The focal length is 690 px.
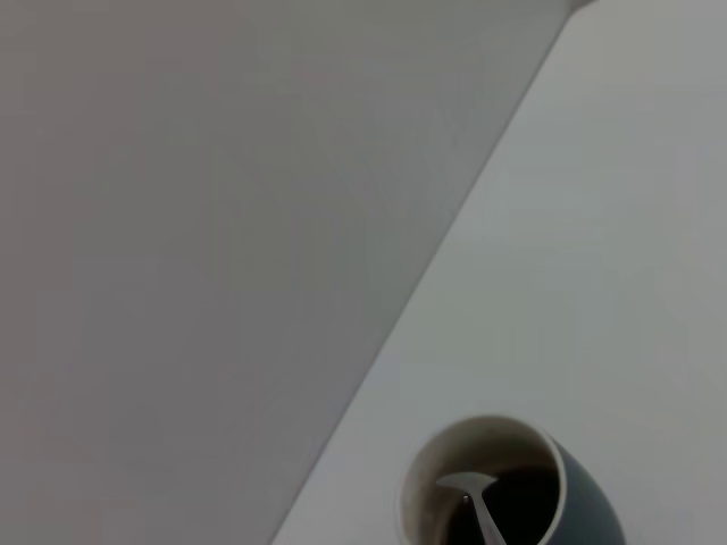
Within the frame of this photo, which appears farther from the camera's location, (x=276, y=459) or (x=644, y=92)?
(x=644, y=92)

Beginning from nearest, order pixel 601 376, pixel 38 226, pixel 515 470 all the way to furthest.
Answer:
1. pixel 38 226
2. pixel 515 470
3. pixel 601 376

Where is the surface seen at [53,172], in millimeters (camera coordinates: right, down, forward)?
(-138, -47, 319)

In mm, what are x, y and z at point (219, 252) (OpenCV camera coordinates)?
(-79, -13, 401)

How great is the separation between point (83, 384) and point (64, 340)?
1.02 inches

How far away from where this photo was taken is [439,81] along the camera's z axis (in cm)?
55.6

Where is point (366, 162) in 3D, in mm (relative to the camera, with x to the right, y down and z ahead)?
(7, -81, 495)

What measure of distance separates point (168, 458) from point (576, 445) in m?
0.232

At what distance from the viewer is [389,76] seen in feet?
1.653

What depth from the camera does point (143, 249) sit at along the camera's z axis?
36.2cm

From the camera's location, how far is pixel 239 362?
42.2 centimetres

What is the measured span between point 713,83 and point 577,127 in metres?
0.105

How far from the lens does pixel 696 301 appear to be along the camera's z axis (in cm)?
42.4

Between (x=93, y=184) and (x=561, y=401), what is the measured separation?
293mm

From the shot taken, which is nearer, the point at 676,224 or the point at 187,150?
the point at 187,150

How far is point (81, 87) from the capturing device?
323 millimetres

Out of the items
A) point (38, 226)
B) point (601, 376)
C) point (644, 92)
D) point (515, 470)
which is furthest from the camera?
point (644, 92)

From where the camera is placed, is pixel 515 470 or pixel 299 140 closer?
pixel 515 470

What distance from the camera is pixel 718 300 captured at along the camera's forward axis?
41.7 cm

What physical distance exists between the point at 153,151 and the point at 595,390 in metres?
0.287

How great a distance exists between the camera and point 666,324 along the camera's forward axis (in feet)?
1.392

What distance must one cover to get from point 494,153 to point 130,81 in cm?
37.1

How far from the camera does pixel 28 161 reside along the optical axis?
12.18 inches
